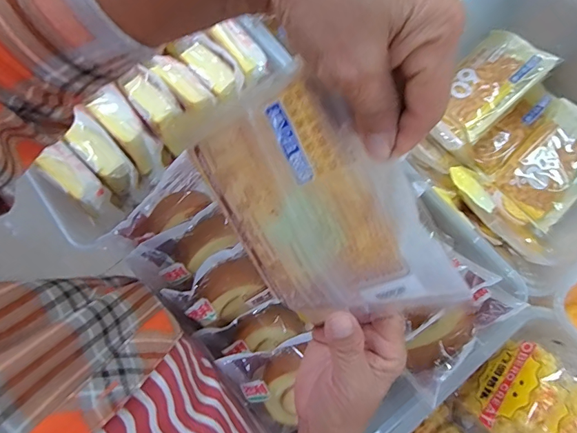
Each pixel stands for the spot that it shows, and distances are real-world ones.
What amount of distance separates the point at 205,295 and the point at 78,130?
211mm

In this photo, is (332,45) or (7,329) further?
(7,329)

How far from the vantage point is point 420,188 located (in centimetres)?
36.6

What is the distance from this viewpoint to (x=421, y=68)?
0.522ft

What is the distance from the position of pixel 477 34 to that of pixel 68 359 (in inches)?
22.88

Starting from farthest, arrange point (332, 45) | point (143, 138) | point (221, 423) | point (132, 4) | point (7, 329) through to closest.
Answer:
point (143, 138) > point (221, 423) > point (7, 329) > point (132, 4) > point (332, 45)

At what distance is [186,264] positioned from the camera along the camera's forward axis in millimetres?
374

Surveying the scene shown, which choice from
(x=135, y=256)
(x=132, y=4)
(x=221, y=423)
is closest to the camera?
(x=132, y=4)

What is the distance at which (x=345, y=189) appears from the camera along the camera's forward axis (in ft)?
0.688

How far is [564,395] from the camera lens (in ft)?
1.074

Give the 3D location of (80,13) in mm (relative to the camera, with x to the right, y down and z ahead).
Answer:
(-92, -90, 185)

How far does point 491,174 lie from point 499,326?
228 mm

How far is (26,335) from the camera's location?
212mm

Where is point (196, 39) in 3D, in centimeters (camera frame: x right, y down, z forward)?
(-10.1, -19.7, 45.7)

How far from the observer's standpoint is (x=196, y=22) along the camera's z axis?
200 mm

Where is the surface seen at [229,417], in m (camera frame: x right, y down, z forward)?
(-0.042, 0.146, 0.297)

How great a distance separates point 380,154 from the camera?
0.198 meters

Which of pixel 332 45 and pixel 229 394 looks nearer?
pixel 332 45

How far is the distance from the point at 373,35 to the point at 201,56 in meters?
0.352

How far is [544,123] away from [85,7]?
1.709 feet

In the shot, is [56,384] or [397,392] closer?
[56,384]

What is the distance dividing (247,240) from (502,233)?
10.58 inches

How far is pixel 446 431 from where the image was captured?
1.322 feet
